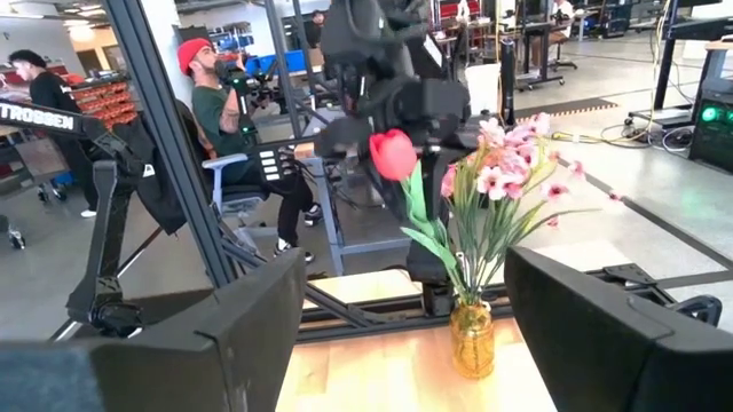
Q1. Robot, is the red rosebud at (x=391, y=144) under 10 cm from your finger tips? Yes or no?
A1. no

